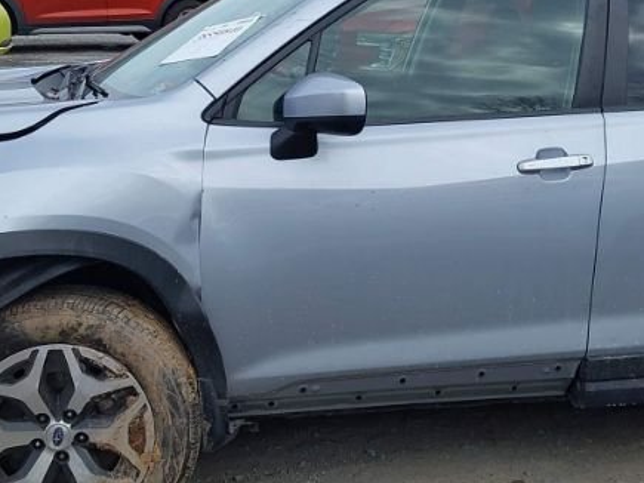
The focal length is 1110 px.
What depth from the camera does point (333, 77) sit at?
3.14 m

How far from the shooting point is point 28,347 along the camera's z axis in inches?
125

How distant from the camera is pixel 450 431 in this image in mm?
4159

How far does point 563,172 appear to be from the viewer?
10.9 feet

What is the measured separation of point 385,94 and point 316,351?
80 cm

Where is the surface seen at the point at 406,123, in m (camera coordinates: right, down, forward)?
(0.26, -0.36, 3.34)

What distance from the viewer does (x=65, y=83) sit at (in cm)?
400

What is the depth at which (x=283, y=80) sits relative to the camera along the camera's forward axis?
3.31 metres

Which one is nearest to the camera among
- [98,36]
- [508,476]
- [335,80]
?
[335,80]

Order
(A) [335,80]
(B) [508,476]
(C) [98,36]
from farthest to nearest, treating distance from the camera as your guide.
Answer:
1. (C) [98,36]
2. (B) [508,476]
3. (A) [335,80]

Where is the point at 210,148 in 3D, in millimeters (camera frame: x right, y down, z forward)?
(-319, -269, 3218)

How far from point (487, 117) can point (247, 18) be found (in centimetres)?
89

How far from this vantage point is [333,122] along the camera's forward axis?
310 centimetres

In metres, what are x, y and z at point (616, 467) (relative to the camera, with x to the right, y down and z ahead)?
(1.01, 0.77, 3.88)

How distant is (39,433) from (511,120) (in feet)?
5.40

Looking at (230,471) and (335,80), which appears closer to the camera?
(335,80)

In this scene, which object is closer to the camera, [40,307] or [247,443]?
[40,307]

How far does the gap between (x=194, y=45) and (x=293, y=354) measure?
1110mm

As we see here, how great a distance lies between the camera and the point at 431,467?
389 cm

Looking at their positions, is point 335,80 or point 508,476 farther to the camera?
point 508,476

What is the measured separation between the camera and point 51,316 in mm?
3178

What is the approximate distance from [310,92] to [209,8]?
47.1 inches

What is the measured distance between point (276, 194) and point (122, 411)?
749 mm
